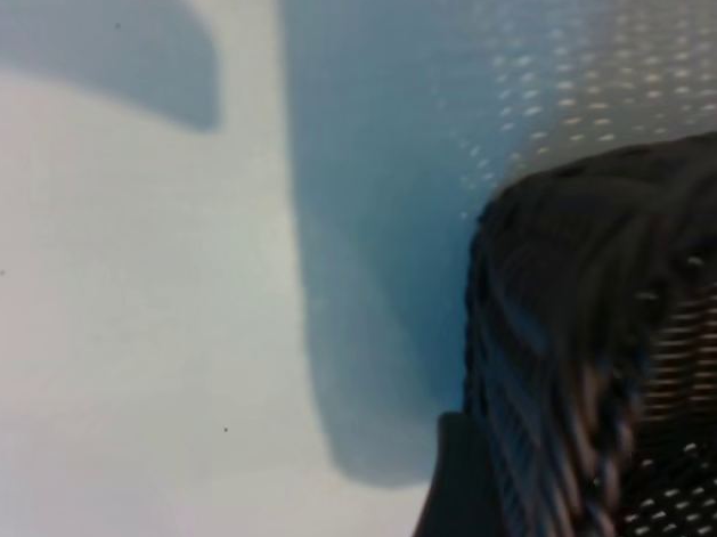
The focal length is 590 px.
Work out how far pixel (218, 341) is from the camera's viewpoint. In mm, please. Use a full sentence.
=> Measured from the camera, pixel (218, 341) is 179 mm away.
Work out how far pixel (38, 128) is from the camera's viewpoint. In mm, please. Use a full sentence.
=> Measured from the camera, pixel (38, 128) is 140 mm away.
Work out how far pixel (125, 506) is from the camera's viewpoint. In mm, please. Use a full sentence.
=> Measured from the camera, pixel (125, 506) is 201 mm away.
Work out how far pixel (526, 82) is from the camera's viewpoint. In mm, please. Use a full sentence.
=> Measured from the camera, pixel (526, 82) is 157 mm away.
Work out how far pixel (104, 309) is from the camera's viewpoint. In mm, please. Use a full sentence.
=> Measured from the camera, pixel (104, 309) is 167 mm away.
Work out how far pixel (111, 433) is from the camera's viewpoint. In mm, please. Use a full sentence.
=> Measured from the camera, pixel (111, 433) is 185 mm away.
